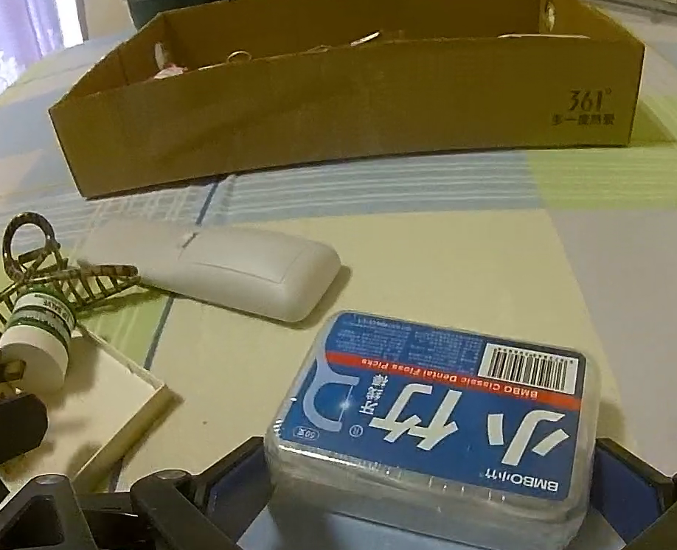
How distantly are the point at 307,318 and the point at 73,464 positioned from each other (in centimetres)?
10.6

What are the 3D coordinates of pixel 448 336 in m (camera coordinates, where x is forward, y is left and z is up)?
(0.139, -0.028, -0.016)

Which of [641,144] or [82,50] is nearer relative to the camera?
[641,144]

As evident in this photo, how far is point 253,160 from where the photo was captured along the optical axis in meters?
0.30

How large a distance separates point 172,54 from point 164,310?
31.7 centimetres

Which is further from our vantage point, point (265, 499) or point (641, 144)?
point (641, 144)

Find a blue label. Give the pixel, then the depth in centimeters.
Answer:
[436, 430], 11.8 centimeters

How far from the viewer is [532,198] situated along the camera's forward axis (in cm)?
25.4

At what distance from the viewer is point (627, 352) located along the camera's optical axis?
17.7 cm

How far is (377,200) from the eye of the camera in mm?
270

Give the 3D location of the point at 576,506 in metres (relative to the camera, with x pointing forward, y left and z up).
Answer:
(0.100, -0.049, -0.049)

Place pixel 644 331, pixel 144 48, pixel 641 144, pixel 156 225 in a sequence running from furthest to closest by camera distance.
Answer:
pixel 144 48 → pixel 641 144 → pixel 156 225 → pixel 644 331

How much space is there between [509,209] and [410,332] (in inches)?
5.20

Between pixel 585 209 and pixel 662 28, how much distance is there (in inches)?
15.29

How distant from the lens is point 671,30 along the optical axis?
463mm

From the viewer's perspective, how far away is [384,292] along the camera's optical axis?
0.22 metres

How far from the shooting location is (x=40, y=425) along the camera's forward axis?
157mm

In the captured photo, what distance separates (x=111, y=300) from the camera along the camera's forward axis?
0.24 m
